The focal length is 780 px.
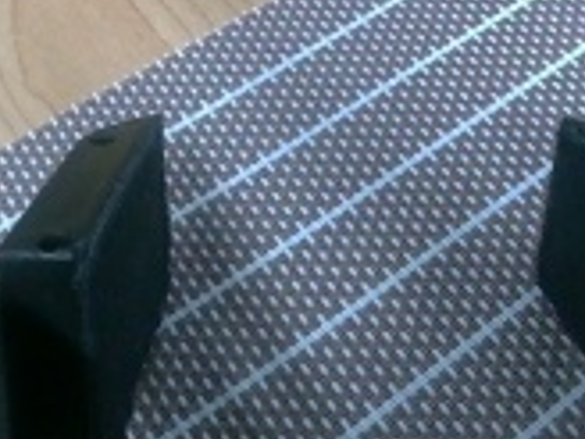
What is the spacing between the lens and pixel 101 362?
0.070m

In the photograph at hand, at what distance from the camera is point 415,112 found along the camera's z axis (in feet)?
0.395

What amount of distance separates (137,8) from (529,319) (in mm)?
79

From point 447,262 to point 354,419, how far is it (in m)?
0.025

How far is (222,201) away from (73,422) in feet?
0.160

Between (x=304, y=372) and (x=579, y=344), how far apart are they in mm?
35

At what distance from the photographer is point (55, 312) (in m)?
0.067

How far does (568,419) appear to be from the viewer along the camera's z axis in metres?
0.101

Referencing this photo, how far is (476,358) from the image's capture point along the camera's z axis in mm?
104

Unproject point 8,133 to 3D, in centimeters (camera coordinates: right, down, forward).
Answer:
(-4.4, -1.3, 11.8)

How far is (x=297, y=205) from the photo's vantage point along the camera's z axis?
4.47 inches

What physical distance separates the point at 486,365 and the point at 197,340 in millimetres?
38

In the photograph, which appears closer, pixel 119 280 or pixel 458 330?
pixel 119 280

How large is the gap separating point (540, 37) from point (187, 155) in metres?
0.061

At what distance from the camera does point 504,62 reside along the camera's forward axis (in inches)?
4.89

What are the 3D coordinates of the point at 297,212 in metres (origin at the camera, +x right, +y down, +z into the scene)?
(0.001, -0.001, 0.113)

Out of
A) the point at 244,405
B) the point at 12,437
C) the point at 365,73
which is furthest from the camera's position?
the point at 365,73

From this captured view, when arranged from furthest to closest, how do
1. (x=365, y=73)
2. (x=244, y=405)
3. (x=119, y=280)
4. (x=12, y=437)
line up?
(x=365, y=73)
(x=244, y=405)
(x=119, y=280)
(x=12, y=437)

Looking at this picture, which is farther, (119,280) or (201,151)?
(201,151)

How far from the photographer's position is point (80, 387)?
6.9 centimetres

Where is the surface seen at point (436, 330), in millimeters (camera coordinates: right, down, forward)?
(19, 15, 106)

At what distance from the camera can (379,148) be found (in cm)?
11.7

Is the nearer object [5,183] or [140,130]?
[140,130]
